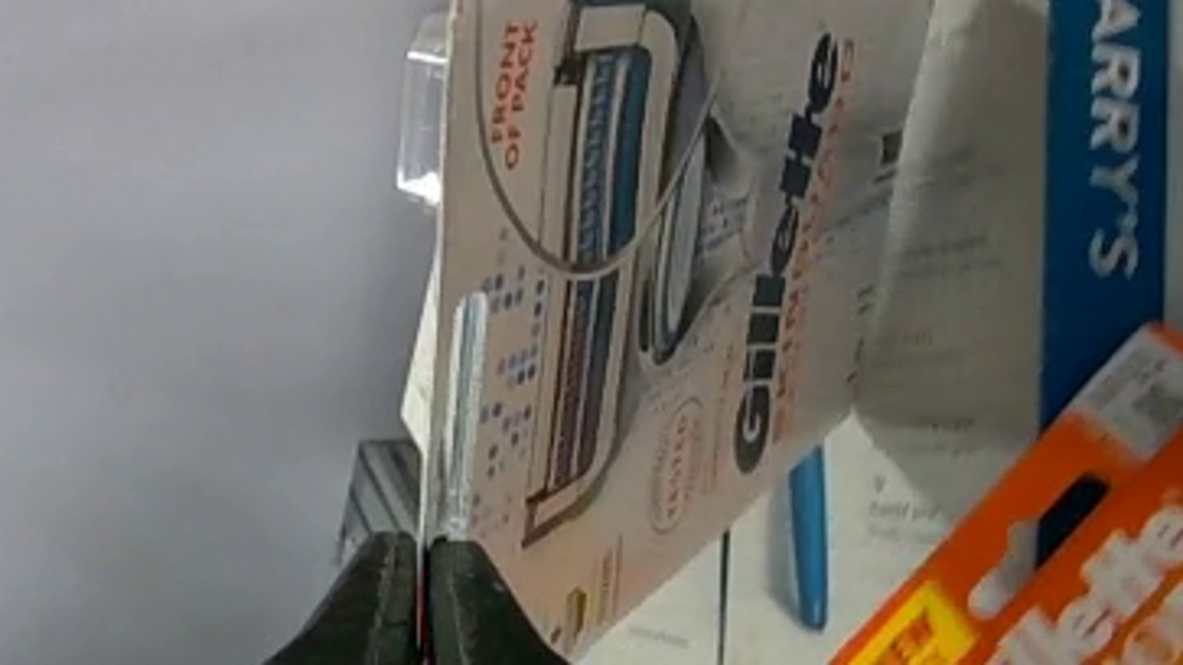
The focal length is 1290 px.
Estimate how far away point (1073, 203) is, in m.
0.260
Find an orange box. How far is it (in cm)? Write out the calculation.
Pixel: (1161, 376)
Opposite edges: (990, 493), (1049, 549)
Span in the image = sqrt((1049 - 990)^2 + (549 - 493)^2) = 81 px
Physical span: about 1.5 cm
Depth = focal length * physical span / span in the image = 1290 * 1.5 / 81 = 23.9 cm
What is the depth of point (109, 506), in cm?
76.1
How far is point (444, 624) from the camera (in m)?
0.111
